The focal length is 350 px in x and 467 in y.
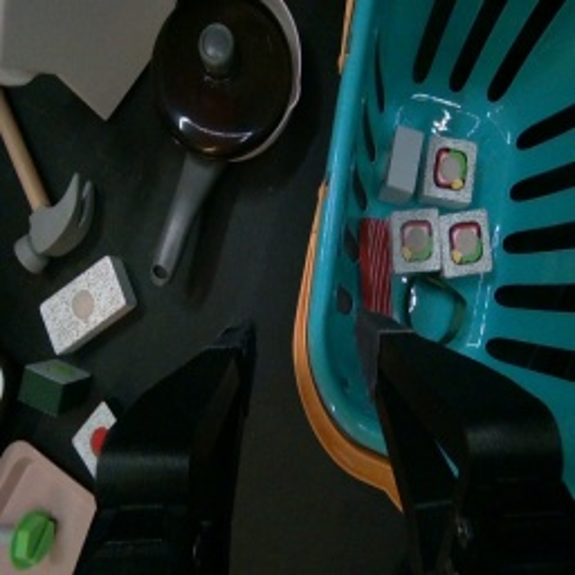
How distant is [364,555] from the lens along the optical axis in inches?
11.51

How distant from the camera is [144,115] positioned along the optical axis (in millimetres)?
311

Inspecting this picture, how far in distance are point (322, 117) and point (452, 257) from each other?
138mm

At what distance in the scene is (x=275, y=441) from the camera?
0.298m

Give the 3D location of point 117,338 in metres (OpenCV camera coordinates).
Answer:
(-0.149, 0.034, 0.305)

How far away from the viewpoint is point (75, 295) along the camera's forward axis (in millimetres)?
290

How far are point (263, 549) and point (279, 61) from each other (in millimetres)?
296

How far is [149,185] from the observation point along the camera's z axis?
1.010ft

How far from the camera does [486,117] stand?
0.300 m

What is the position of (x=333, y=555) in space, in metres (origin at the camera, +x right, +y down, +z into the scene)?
(0.037, 0.170, 0.294)

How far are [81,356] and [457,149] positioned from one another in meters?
0.342

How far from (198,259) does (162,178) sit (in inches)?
2.47

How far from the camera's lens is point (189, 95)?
0.865 feet

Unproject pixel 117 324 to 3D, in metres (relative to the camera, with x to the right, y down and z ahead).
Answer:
(-0.149, 0.025, 0.305)

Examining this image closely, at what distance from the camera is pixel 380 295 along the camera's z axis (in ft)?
0.927

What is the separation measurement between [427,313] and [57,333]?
311mm

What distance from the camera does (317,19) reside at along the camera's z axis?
309 millimetres

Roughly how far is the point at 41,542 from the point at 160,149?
26.7cm
